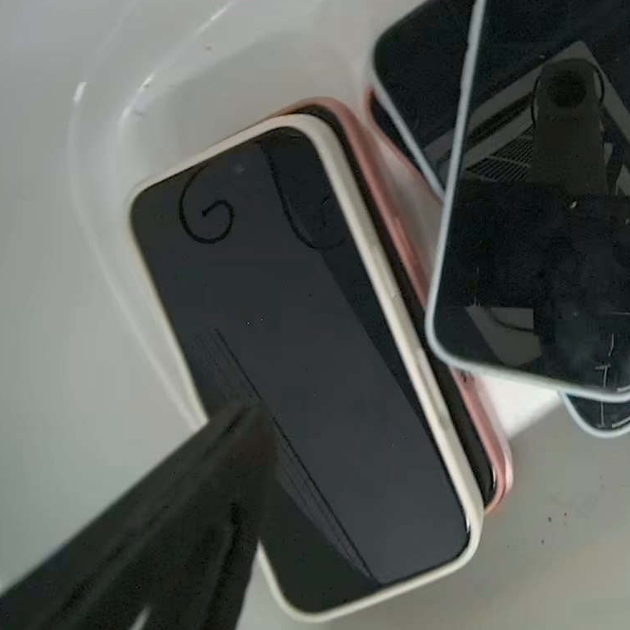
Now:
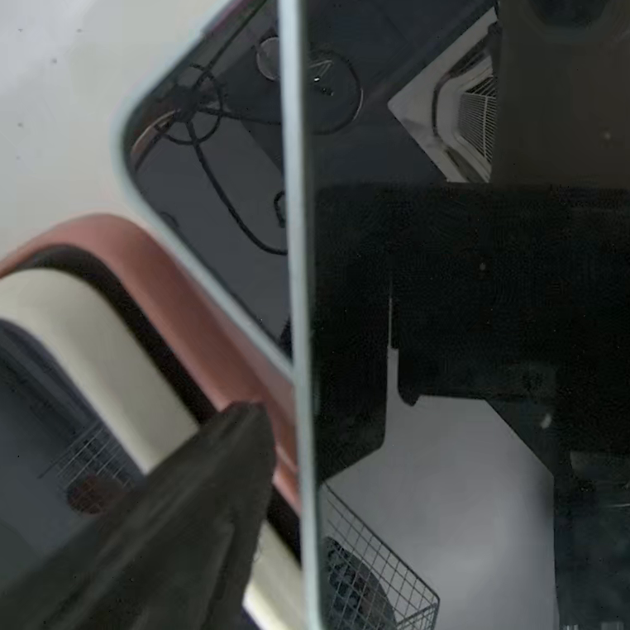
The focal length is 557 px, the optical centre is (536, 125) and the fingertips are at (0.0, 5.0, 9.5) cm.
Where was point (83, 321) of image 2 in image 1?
[332, 143]
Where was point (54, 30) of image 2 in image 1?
[308, 3]
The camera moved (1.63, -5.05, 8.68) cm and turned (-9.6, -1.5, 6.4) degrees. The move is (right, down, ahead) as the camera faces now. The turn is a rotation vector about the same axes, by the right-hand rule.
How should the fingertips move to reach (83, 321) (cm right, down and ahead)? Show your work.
In image 1: (332, 143)
Lens distortion: small
Without the rotation = (332, 143) rotated by (9.6, 1.5, -6.4) degrees = (345, 72)
Shift in x = 345 - 83 = 262 px
Pixels from centre = 345 - 536 = -191 px
Depth = (focal length * move right - pixels from centre * move ahead) / shift = (557 * 1.63 - (-191) * 8.68) / 262 = (907.91 - (-1657.88)) / 262 = 2565.79 / 262 = 9.8 cm
Right of the camera ≈ -8.0 cm
Down from the camera ≈ 3.3 cm
From the fingertips = (right, down, depth) - fingertips = (-8.0, 3.3, 9.8) - (0.0, 5.0, 9.5) = (-8.0, -1.7, 0.3) cm
Between the fingers? no
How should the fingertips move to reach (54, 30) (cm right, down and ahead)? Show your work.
In image 1: (308, 3)
Lens distortion: small
Without the rotation = (308, 3) rotated by (9.6, 1.5, -6.4) degrees = (296, -70)
Shift in x = 296 - 54 = 242 px
Pixels from centre = 296 - 536 = -240 px
Depth = (focal length * move right - pixels from centre * move ahead) / shift = (557 * 1.63 - (-240) * 8.68) / 242 = (907.91 - (-2083.2)) / 242 = 2991.11 / 242 = 12.4 cm
Right of the camera = (x - centre x) * depth / focal length = (54 - 536) * 12.4 / 557 = -10.7 cm
Down from the camera = (y - centre y) * depth / focal length = (30 - 125) * 12.4 / 557 = -2.1 cm
From the fingertips = (right, down, depth) - fingertips = (-10.7, -2.1, 12.4) - (0.0, 5.0, 9.5) = (-10.7, -7.1, 2.9) cm
Between the fingers? no
